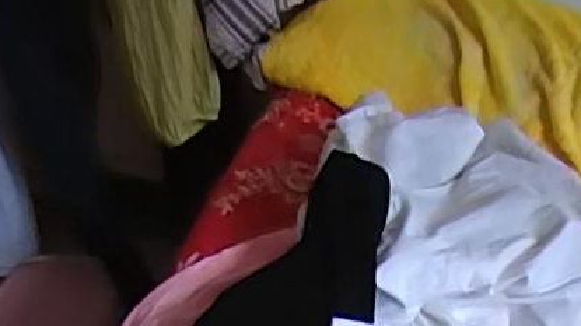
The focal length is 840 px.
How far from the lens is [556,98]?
0.964 m

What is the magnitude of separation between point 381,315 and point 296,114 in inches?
14.28

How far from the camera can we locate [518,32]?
3.332ft

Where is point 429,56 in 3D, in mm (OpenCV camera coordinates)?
(182, -140, 1091)

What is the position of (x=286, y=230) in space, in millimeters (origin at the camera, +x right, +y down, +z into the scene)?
(-4, 69, 862)

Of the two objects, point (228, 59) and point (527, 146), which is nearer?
point (527, 146)

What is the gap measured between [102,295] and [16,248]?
0.162 metres

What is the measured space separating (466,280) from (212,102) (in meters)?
0.497

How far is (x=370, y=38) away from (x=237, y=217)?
32.1 cm

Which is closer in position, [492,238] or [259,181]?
[492,238]

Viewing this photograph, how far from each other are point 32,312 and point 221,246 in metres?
0.616

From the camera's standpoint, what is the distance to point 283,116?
1.033m

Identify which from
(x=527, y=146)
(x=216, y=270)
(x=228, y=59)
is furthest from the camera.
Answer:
(x=228, y=59)

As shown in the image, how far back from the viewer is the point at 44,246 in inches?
55.83

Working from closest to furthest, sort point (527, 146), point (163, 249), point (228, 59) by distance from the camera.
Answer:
point (527, 146) → point (228, 59) → point (163, 249)

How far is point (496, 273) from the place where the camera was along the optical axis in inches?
28.60

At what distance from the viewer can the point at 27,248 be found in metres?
1.374

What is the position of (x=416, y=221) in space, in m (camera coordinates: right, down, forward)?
(0.116, 0.054, 0.765)

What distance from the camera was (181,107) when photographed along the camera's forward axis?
3.501ft

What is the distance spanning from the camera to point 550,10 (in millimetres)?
984

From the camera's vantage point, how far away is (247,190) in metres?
0.978

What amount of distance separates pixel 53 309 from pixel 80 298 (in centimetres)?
4.4

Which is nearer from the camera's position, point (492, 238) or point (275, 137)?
point (492, 238)
